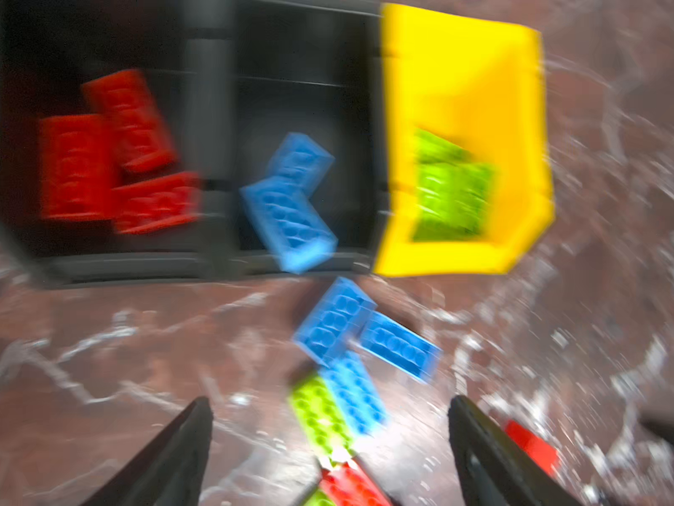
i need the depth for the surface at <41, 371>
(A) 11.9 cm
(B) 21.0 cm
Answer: (B) 21.0 cm
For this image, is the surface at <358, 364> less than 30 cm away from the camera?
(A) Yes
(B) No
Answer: (A) Yes
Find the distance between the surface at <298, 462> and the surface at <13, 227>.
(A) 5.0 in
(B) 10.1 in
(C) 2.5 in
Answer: (B) 10.1 in
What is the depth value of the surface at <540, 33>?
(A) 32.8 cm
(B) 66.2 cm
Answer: (A) 32.8 cm
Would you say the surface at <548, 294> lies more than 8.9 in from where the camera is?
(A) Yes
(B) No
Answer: (A) Yes
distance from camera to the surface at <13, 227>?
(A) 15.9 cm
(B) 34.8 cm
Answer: (A) 15.9 cm
